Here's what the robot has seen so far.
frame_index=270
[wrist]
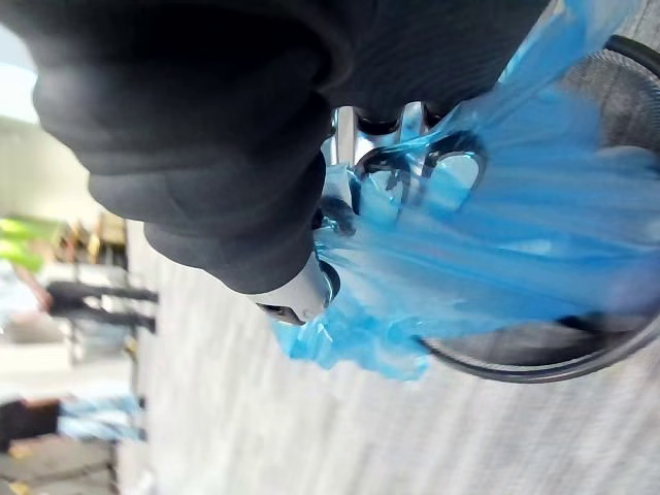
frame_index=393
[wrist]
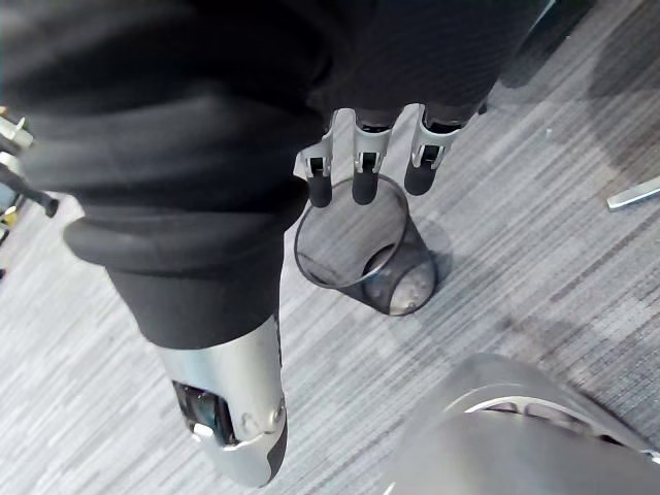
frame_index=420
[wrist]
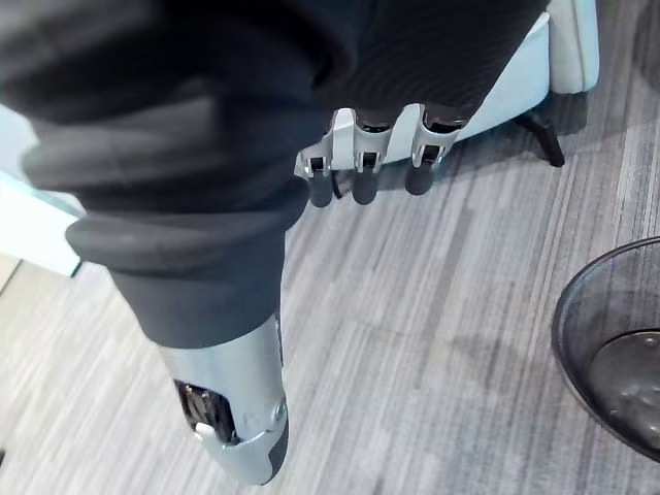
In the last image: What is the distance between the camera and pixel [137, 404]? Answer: The picture puts pixel [137, 404] at a depth of 117.4 centimeters.
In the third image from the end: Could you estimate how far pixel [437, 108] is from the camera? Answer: Pixel [437, 108] is at a depth of 8.9 centimeters.
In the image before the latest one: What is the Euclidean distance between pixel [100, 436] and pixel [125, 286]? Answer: Between pixel [100, 436] and pixel [125, 286], the distance is 140.4 centimeters.
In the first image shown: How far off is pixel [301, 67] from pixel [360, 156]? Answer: The 3D distance between pixel [360, 156] and pixel [301, 67] comes to 8.0 centimeters.
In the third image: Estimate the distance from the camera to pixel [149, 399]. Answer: The distance from the camera to pixel [149, 399] comes out to 114.5 centimeters.
